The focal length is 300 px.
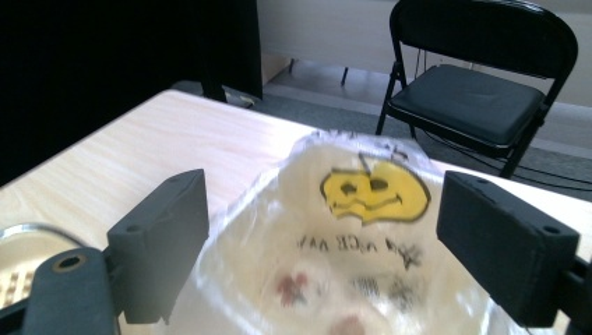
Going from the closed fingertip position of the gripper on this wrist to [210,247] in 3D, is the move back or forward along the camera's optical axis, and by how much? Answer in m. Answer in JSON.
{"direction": "forward", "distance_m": 0.077}

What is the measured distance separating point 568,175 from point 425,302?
161.8 centimetres

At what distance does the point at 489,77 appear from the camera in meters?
1.13

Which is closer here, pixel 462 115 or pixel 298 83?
pixel 462 115

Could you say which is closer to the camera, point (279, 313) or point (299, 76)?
point (279, 313)

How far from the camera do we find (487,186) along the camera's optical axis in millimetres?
84

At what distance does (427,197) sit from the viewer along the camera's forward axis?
0.764 feet

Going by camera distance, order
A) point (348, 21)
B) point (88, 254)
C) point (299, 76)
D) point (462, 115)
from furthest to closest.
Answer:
point (299, 76) → point (348, 21) → point (462, 115) → point (88, 254)

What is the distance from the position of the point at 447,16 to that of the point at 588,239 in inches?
25.15

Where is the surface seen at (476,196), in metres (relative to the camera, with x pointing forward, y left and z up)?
(0.081, -0.049, -0.008)

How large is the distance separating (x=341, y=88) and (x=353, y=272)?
5.934ft

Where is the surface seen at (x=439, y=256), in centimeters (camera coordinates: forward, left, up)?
(25.5, -12.1, -7.5)

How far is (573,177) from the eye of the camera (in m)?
1.40

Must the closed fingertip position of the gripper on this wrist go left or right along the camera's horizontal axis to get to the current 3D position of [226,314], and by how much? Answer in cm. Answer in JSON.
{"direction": "left", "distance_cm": 4.6}

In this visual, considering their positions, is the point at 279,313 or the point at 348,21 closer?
the point at 279,313

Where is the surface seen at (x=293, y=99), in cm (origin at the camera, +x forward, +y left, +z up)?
(194.9, 1.0, 43.2)

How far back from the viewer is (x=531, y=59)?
72.0 centimetres

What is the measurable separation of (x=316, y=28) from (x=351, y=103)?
481 mm

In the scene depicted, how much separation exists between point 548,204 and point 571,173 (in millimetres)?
1414

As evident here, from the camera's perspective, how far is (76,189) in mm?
459

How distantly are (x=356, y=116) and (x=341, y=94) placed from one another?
260 mm

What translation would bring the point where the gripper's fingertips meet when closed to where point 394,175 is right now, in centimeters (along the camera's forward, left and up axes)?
(12.9, -7.0, 0.0)

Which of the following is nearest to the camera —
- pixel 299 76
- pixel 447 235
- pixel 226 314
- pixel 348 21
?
pixel 447 235

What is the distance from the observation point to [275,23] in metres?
1.80

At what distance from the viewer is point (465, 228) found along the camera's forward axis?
0.282 ft

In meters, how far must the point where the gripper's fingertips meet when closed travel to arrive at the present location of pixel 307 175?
0.17

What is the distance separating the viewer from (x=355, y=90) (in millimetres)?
1979
